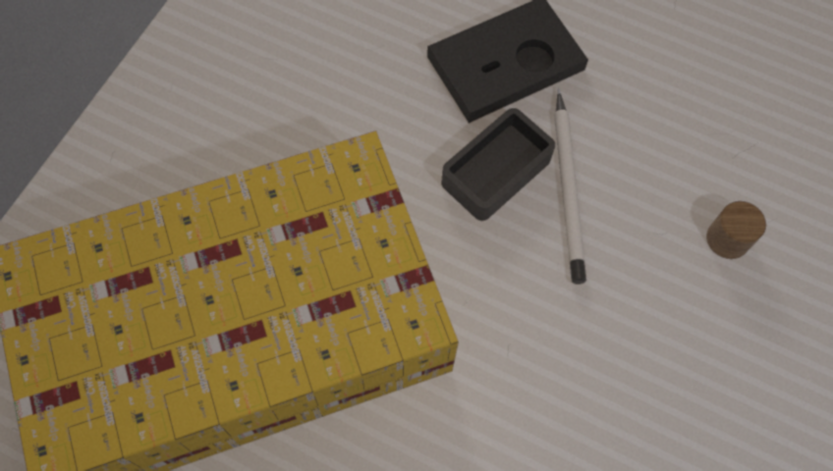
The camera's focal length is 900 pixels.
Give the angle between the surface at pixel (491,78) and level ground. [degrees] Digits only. 0
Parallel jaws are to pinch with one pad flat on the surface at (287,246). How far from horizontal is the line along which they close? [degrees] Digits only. 90
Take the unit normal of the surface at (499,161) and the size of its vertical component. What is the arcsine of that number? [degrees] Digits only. 90
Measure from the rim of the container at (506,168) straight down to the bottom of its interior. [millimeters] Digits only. 16
